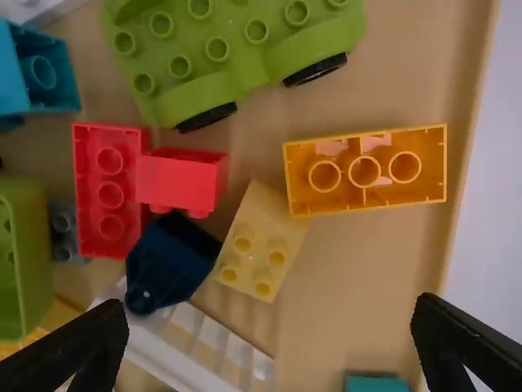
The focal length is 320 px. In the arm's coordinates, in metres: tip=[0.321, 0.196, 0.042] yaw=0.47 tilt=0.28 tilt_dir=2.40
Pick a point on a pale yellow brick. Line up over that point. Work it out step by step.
Pale yellow brick: at (259, 233)
Going straight down, the gripper lands at: (280, 256)
Error right in the picture ~ -0.010 m
Error up in the picture ~ 0.009 m
Picture right, in the arm's axes = (cos(yaw), sin(yaw)) = (cos(0.47), sin(0.47)) = (0.892, 0.453)
Picture up, in the arm's axes = (-sin(yaw), cos(yaw)) = (-0.453, 0.892)
Move = error right * picture right + error up * picture up = -0.010 * (0.892, 0.453) + 0.009 * (-0.453, 0.892) = (-0.013, 0.003) m
New position = tip + move = (0.321, 0.196) + (-0.013, 0.003) = (0.308, 0.199) m
Distance to move = sqrt((-0.013)**2 + 0.003**2) = 0.013 m
Already lined up (within 0.02 m)? 0.013 < 0.02, so yes
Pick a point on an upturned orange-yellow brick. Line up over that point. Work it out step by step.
Upturned orange-yellow brick: at (408, 167)
Going straight down, the gripper lands at: (280, 256)
Error right in the picture ~ 0.053 m
Error up in the picture ~ 0.038 m
Picture right, in the arm's axes = (cos(yaw), sin(yaw)) = (cos(0.47), sin(0.47)) = (0.892, 0.453)
Picture up, in the arm's axes = (-sin(yaw), cos(yaw)) = (-0.453, 0.892)
Move = error right * picture right + error up * picture up = 0.053 * (0.892, 0.453) + 0.038 * (-0.453, 0.892) = (0.030, 0.058) m
New position = tip + move = (0.321, 0.196) + (0.030, 0.058) = (0.351, 0.254) m
Distance to move = sqrt(0.030**2 + 0.058**2) = 0.065 m
Already lined up (within 0.02 m)? 0.065 >= 0.02, so no
